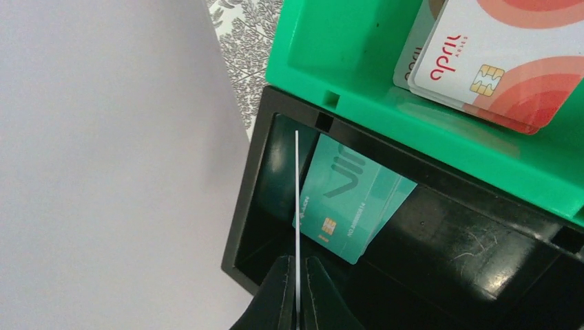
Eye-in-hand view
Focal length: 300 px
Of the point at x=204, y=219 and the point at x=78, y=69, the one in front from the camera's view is the point at x=78, y=69.
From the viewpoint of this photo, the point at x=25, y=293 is 16cm away.
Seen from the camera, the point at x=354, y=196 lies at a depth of 19cm.
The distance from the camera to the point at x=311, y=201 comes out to 21cm.
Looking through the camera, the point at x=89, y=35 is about 21cm away.
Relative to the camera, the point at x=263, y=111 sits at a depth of 14cm.
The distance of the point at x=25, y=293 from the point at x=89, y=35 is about 17cm.
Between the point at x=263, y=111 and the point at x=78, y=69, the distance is 15cm.
